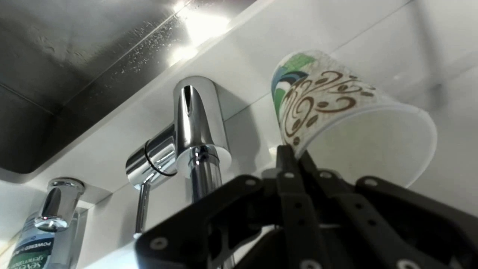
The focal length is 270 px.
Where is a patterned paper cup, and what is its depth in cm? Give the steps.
Position in the image: (366, 135)
Opposite edges: (272, 83), (423, 170)
Size in the image = √((423 - 272)² + (170 - 83)²) = 174 px
Physical size ≈ 12.1 cm
Distance = focal length · physical size / size in the image = 270 · 12.1 / 174 = 18.8 cm
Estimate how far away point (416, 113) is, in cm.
15.0
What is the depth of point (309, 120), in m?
0.156
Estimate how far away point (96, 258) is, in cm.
37.4
